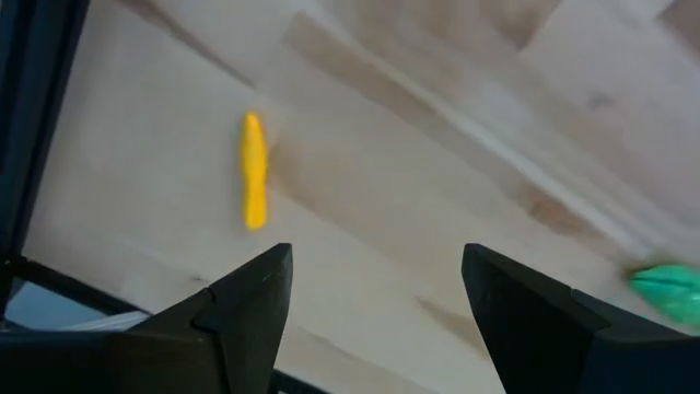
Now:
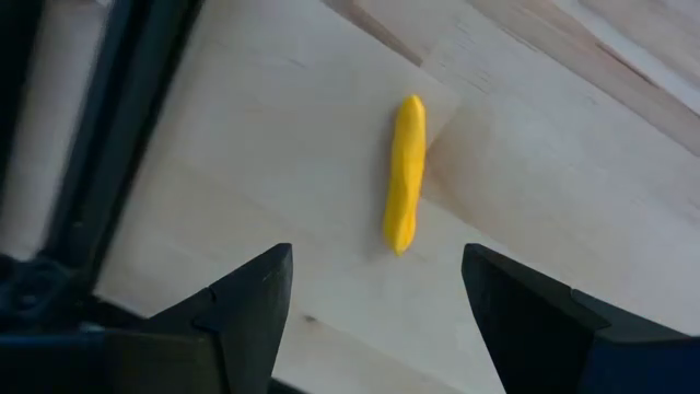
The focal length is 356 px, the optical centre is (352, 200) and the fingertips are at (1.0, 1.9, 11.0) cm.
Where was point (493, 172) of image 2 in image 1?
[323, 171]
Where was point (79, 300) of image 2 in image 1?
[7, 260]
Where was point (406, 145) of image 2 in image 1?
[251, 148]
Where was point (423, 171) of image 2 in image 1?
[267, 169]
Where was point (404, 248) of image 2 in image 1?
[259, 226]
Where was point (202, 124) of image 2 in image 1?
[93, 126]
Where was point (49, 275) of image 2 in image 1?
out of view
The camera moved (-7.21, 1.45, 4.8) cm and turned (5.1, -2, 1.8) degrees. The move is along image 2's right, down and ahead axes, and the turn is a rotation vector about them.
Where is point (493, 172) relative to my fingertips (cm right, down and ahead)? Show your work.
Same point in image 1: (323, 171)
Lens distortion: small
Without the rotation = (323, 171) rotated by (-5.1, 2, -1.8) degrees = (335, 204)
Disparity in x = 335 - 493 = -158 px
Pixels from centre = 335 - 352 = -17 px
Depth = (focal length * move right - pixels from centre * move ahead) / disparity = (356 * (-7.21) - (-17) * 4.8) / (-158) = (-2566.76 - (-81.6)) / (-158) = -2485.16 / (-158) = 15.7 cm
Right of the camera = (x - centre x) * depth / focal length = (493 - 352) * 15.7 / 356 = 6.2 cm
Down from the camera = (y - centre y) * depth / focal length = (172 - 200) * 15.7 / 356 = -1.2 cm
Offset = (right, down, depth) - fingertips = (6.2, -1.2, 15.7) - (1.0, 1.9, 11.0) = (5.2, -3.1, 4.7) cm
Between the fingers? no
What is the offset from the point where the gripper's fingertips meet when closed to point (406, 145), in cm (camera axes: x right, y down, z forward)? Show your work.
Same point in image 1: (251, 148)
Lens distortion: small
Without the rotation = (251, 148) rotated by (-5.1, 2, -1.8) degrees = (264, 183)
Disparity in x = 264 - 406 = -142 px
Pixels from centre = 264 - 352 = -88 px
Depth = (focal length * move right - pixels from centre * move ahead) / disparity = (356 * (-7.21) - (-88) * 4.8) / (-142) = (-2566.76 - (-422.4)) / (-142) = -2144.36 / (-142) = 15.1 cm
Right of the camera = (x - centre x) * depth / focal length = (406 - 352) * 15.1 / 356 = 2.3 cm
Down from the camera = (y - centre y) * depth / focal length = (145 - 200) * 15.1 / 356 = -2.3 cm
Offset = (right, down, depth) - fingertips = (2.3, -2.3, 15.1) - (1.0, 1.9, 11.0) = (1.3, -4.2, 4.1) cm
Between the fingers? no
